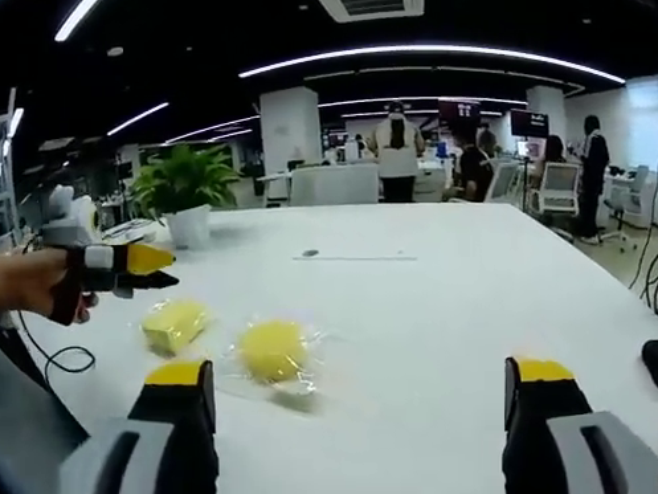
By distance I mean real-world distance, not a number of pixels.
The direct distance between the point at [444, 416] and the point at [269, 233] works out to thirty inches.
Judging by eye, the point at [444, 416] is eight inches from the camera.
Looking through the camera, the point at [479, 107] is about one hundred eight inches away.
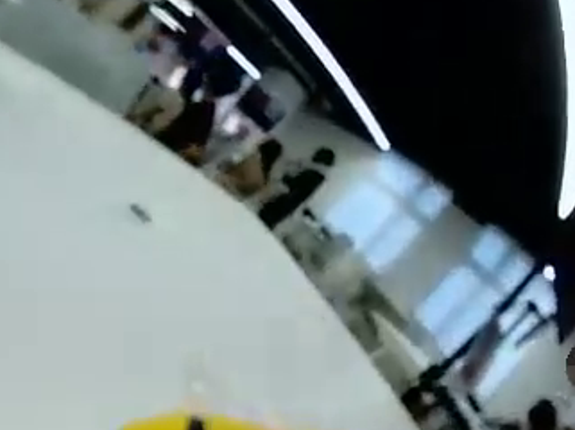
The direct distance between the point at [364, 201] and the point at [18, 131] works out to two hundred four inches.
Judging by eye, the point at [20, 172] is eleven inches from the camera.
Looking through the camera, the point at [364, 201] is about two hundred ten inches away.
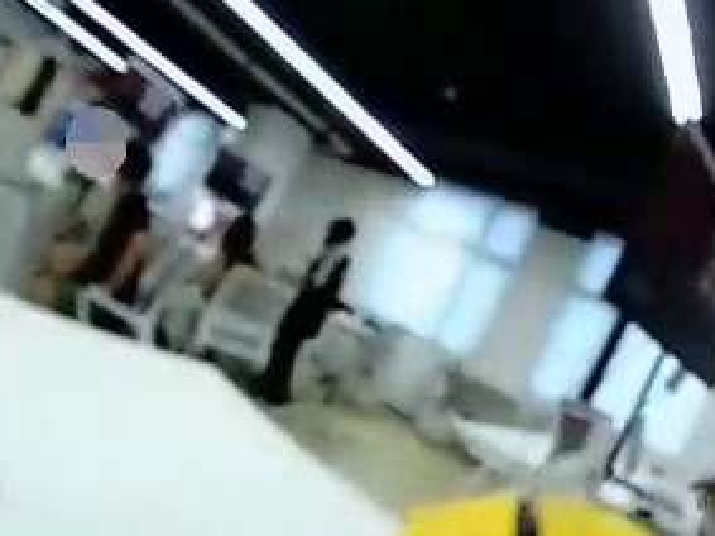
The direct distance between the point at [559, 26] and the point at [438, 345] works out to one hundred twenty inches.
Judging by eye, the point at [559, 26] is ninety-six inches from the camera.
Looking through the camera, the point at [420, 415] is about one hundred eighty-two inches away.
